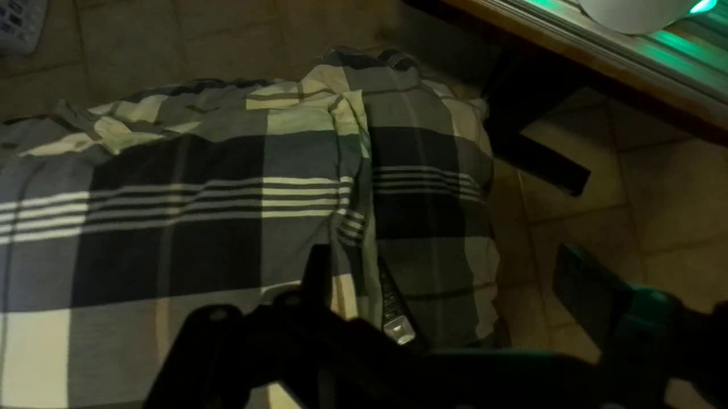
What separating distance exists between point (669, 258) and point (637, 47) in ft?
3.255

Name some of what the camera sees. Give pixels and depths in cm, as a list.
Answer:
- remote control (398, 324): 52.7 cm
- pillow (216, 245): 34.9 cm

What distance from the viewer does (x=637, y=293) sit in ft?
0.397

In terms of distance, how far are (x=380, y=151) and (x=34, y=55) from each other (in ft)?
4.638

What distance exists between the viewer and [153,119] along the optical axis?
62.3cm

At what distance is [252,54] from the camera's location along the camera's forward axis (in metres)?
1.335

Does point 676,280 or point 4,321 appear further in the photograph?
point 676,280

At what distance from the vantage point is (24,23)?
1.300m

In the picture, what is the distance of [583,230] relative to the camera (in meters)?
1.240

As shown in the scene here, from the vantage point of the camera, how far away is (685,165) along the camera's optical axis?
124.1 centimetres

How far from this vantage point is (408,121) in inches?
23.91

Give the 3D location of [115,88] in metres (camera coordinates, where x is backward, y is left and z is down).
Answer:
(-1.342, 0.805, -0.381)

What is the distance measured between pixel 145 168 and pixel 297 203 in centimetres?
13.6

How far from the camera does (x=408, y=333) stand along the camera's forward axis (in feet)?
1.733

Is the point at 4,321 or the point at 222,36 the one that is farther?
the point at 222,36

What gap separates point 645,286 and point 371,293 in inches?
43.06

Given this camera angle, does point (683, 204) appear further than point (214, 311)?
Yes

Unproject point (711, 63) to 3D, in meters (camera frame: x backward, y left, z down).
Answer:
(-0.482, -0.398, -0.165)
